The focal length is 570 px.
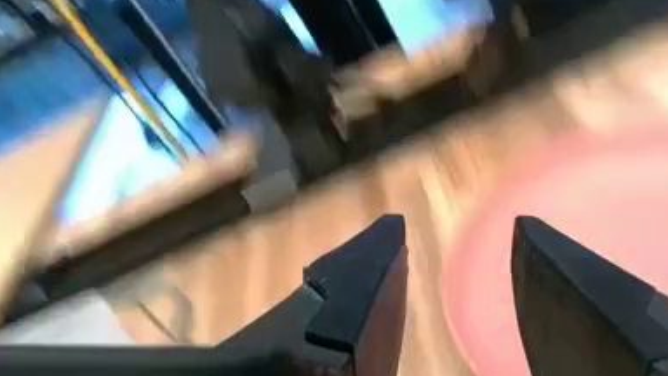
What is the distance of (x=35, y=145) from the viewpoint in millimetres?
1074

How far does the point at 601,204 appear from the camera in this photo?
354mm

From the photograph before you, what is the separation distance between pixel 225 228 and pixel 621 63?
0.39 meters

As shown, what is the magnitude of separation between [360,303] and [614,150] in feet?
1.20

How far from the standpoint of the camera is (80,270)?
2.063 ft

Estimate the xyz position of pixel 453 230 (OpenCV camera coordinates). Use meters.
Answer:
(0.087, 0.031, 0.407)

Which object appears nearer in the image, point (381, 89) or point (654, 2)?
point (654, 2)

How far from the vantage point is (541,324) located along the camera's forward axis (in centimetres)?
8.6

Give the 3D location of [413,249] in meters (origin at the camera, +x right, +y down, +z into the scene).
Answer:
(0.059, 0.045, 0.415)

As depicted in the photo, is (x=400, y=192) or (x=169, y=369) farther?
(x=400, y=192)

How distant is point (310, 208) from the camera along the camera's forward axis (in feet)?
1.69

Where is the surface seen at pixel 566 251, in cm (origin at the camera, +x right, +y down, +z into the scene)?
(3.7, 1.0, 8.6)

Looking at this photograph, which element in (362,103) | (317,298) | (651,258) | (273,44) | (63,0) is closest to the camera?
(317,298)

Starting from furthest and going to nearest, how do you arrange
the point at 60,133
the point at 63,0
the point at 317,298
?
the point at 60,133 > the point at 63,0 > the point at 317,298

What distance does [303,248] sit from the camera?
481 mm

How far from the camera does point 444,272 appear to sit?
0.37m

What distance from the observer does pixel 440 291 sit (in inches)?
14.72

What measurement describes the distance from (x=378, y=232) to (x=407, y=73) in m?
0.50

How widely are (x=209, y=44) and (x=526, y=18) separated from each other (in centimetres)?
30.9

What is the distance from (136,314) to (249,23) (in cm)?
28.2

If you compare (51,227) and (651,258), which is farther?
(51,227)

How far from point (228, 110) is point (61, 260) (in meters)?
0.33

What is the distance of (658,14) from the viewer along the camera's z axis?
0.45m
